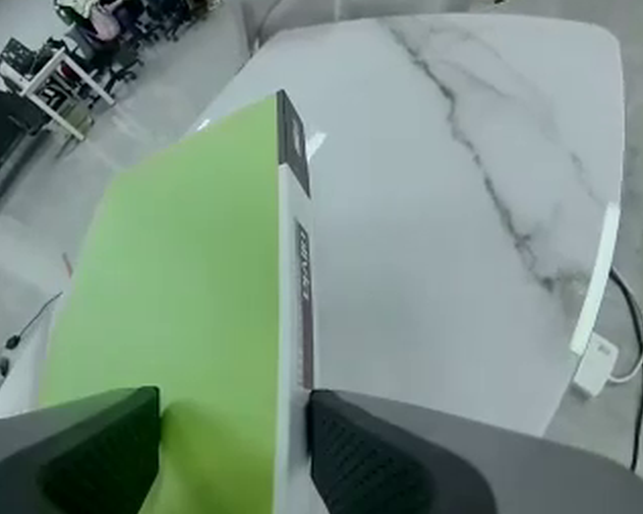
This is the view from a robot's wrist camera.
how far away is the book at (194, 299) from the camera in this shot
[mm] 106mm
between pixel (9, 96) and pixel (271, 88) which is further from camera Pixel (9, 96)
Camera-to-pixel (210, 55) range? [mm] 1793mm
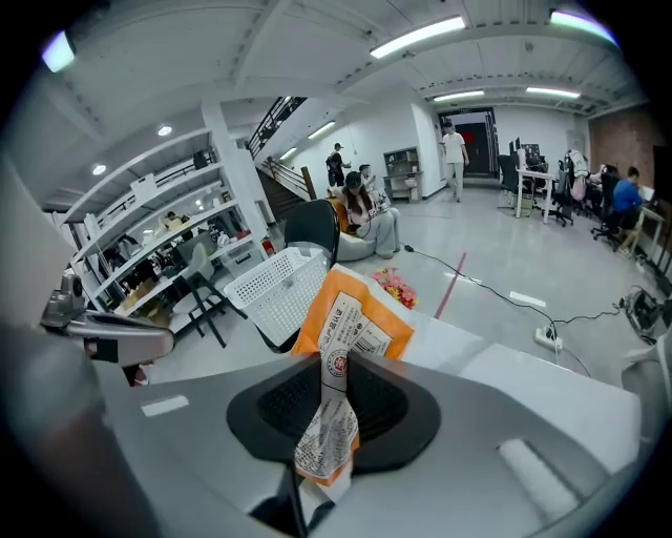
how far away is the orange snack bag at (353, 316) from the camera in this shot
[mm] 103mm
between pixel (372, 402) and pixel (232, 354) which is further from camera Pixel (232, 354)
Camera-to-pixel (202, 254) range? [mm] 1088mm
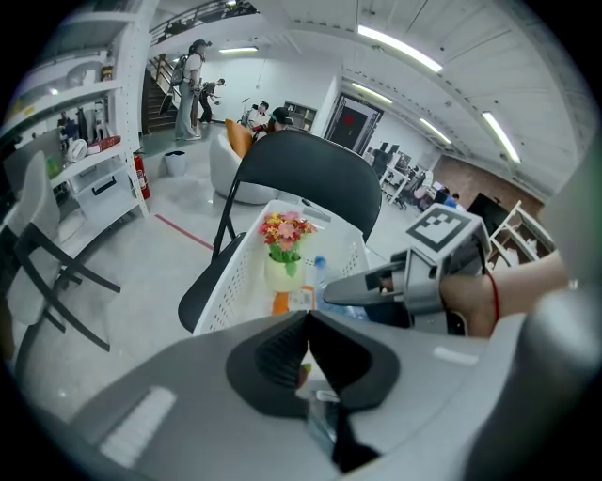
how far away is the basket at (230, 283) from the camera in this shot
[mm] 201mm
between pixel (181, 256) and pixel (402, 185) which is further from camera Pixel (402, 185)
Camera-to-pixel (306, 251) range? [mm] 449mm
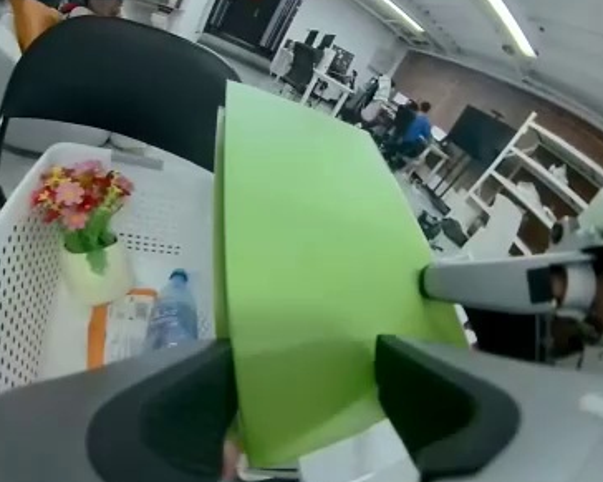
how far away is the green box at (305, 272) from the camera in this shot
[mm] 107mm
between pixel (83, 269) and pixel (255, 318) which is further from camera Pixel (83, 269)
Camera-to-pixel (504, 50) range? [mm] 2182mm
